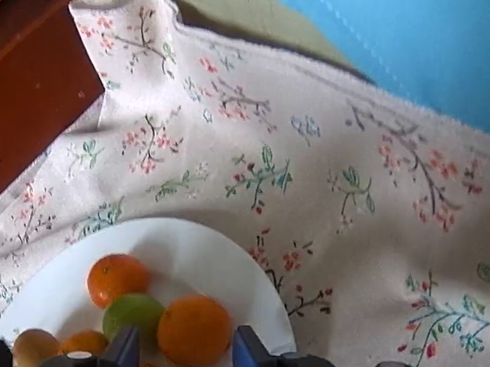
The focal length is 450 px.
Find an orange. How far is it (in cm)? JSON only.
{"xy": [195, 324], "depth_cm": 18.7}
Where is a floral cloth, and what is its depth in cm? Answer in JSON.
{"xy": [407, 234], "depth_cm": 16.0}
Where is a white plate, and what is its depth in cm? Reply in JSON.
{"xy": [186, 256], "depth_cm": 23.3}
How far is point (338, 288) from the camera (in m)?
0.194
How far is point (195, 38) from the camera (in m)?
0.199
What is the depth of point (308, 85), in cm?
15.7
